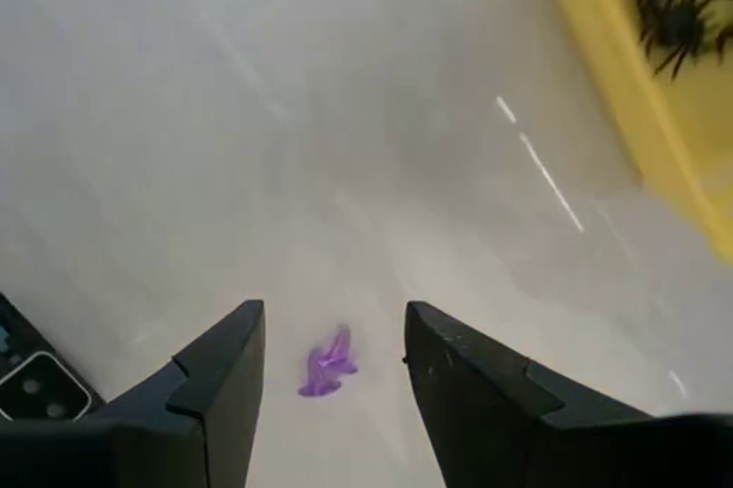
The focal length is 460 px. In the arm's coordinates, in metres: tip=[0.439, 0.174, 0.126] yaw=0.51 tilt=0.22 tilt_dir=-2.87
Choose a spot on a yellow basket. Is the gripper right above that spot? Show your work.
Yellow basket: at (688, 118)
Spot straight below the gripper: (377, 212)
Error right in the image ≈ 0.125 m
Error up in the image ≈ 0.045 m
Image right, in the arm's axes = (cos(yaw), sin(yaw)) = (cos(0.51), sin(0.51)) = (0.873, 0.488)
Image up, in the arm's axes = (-sin(yaw), cos(yaw)) = (-0.488, 0.873)
Move = error right × image right + error up × image up = 0.125 × (0.873, 0.488) + 0.045 × (-0.488, 0.873) = (0.087, 0.100) m
Target = tip + move = (0.439, 0.174) + (0.087, 0.100) = (0.526, 0.274) m
Distance to move = √(0.087² + 0.100²) = 0.133 m
Lined up (within 0.02 m)? 0.133 ≥ 0.02, so no
